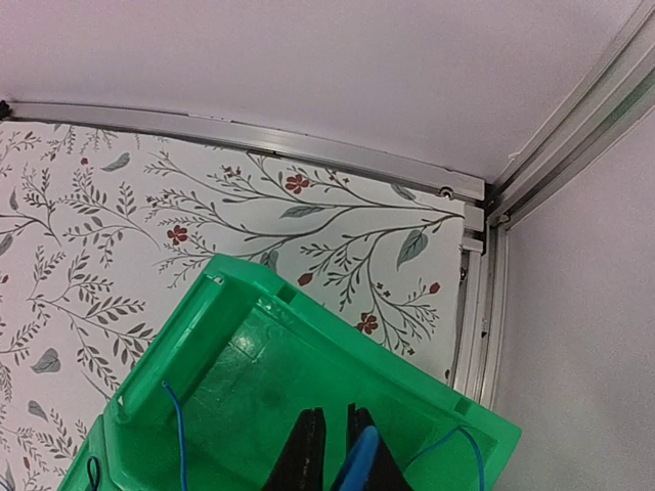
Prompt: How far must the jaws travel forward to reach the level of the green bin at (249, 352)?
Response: Approximately 9.4 centimetres.

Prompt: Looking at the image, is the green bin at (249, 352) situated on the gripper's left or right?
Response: Left.

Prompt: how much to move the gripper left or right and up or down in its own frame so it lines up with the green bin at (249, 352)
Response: Left 5.0 centimetres; down 5.9 centimetres.

